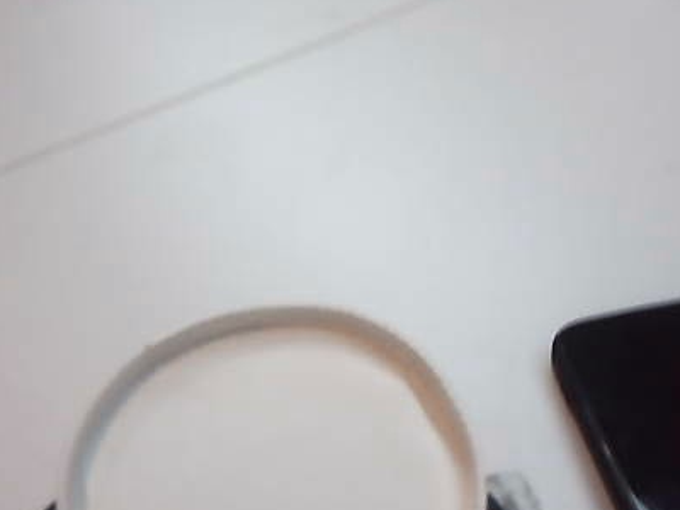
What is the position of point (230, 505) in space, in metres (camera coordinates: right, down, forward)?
(-0.013, 0.029, 0.092)

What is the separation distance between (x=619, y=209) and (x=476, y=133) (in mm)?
75

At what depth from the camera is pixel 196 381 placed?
0.10 meters

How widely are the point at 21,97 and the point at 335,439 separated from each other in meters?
0.37

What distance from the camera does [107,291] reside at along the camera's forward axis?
298mm

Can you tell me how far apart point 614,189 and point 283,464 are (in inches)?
9.57

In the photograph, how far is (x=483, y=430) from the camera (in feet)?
0.77

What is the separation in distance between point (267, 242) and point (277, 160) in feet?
0.18

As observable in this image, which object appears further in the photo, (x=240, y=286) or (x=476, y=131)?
(x=476, y=131)

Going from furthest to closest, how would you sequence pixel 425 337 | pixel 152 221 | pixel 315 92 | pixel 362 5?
pixel 362 5
pixel 315 92
pixel 152 221
pixel 425 337

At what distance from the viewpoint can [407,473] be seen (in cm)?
9.5

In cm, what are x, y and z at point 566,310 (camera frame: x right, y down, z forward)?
(7.7, 1.9, 26.3)

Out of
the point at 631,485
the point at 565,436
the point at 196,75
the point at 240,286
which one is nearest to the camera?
the point at 631,485

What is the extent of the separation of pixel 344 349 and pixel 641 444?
0.460 feet

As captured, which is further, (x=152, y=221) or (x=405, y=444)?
(x=152, y=221)

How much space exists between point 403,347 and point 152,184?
0.844 ft

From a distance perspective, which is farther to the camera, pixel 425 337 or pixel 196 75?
pixel 196 75

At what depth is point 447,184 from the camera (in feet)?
1.04

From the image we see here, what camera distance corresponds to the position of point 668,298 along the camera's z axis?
0.858 ft

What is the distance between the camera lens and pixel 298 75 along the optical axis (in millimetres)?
395

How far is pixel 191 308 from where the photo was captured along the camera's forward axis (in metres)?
0.29

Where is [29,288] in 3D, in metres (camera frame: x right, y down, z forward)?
(-0.120, 0.013, 0.304)

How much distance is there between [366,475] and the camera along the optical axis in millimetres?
95
